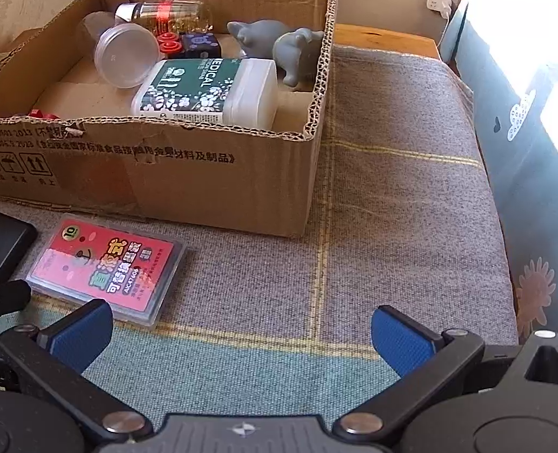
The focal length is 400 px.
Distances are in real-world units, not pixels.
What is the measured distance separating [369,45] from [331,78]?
91 millimetres

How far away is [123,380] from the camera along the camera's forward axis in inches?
7.19

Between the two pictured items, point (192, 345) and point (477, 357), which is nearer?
point (477, 357)

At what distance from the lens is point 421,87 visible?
349 millimetres

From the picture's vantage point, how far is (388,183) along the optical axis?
26.9cm

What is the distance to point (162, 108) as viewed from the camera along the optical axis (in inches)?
9.00

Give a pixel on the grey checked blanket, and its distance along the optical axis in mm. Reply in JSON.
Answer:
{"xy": [392, 193], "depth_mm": 264}

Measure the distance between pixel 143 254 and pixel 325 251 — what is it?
105mm

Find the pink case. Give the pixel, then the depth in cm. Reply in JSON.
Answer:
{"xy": [108, 268], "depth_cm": 21.0}

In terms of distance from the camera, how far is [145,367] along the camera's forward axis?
0.188 meters

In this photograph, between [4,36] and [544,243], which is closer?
[4,36]

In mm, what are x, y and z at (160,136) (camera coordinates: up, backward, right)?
(43, -183, -56)

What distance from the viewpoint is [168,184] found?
8.23 inches

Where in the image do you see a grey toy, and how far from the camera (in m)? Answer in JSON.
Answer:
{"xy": [276, 50], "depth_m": 0.290}

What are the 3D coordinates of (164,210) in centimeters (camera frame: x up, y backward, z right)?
(0.9, -22.8, -6.6)

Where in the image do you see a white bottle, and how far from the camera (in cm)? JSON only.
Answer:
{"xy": [208, 92], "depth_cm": 22.9}

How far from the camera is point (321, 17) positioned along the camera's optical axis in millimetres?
355

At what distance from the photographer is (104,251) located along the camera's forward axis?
0.217m

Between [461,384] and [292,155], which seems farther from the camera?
[292,155]

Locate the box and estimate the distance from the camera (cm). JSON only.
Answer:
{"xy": [170, 165], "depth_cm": 19.8}

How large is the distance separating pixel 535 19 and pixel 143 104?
3.461 feet

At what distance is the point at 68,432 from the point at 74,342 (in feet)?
0.175
